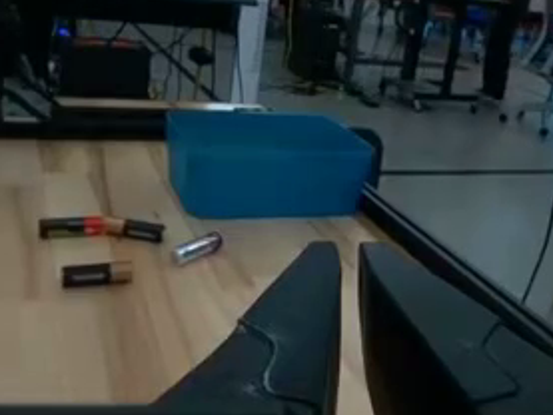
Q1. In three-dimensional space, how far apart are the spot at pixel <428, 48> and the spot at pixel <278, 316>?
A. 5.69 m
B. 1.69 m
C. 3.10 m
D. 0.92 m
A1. A.

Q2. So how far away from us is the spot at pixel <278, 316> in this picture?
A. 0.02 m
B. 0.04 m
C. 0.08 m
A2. C.

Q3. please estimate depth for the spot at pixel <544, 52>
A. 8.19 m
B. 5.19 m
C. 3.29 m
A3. B.

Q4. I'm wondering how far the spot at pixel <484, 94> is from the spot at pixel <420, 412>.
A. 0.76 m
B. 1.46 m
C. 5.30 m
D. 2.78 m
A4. C.

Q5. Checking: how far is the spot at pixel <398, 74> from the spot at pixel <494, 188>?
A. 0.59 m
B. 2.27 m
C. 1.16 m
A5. B.

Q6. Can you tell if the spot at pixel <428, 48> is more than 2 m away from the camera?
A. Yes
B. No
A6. A.

